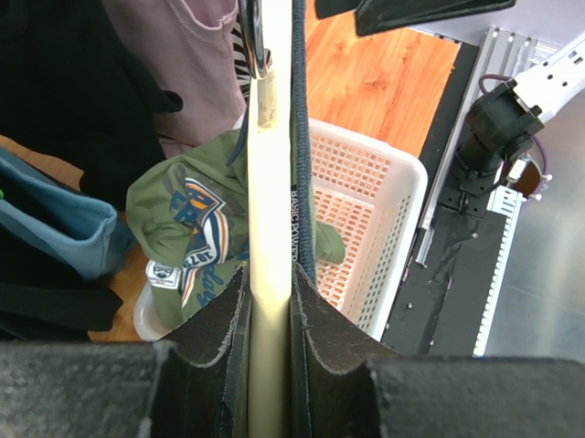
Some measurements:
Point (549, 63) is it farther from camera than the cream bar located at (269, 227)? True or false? true
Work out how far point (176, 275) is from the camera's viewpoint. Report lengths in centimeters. 43.8
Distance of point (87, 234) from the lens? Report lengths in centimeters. 33.3
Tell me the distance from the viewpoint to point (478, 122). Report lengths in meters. 0.543
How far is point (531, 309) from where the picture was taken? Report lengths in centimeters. 55.7
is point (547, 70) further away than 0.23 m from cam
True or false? true
